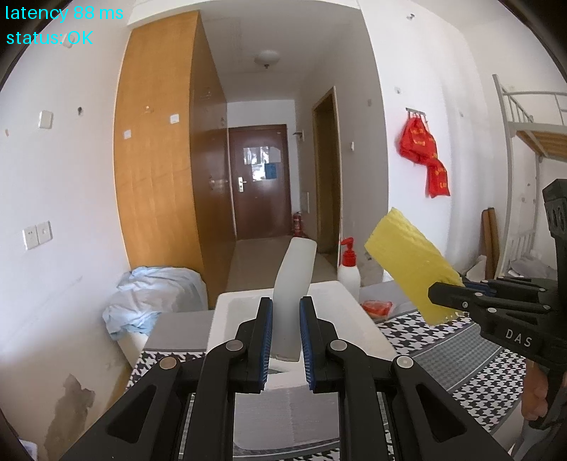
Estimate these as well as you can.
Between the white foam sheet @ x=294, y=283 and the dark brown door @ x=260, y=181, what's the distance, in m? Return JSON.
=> {"result_m": 3.76}
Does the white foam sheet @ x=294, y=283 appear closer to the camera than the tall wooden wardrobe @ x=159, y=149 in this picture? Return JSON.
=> {"result": true}
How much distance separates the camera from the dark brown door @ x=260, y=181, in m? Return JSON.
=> {"result_m": 3.68}
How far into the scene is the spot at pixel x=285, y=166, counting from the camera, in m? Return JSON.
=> {"result_m": 3.67}
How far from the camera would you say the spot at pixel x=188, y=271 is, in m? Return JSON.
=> {"result_m": 1.31}
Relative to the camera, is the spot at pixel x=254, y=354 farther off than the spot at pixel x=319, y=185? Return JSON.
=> {"result": false}
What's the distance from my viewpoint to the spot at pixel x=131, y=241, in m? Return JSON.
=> {"result_m": 1.24}
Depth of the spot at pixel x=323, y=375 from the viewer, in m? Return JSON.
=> {"result_m": 0.07}
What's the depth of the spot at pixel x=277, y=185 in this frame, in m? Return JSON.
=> {"result_m": 3.75}
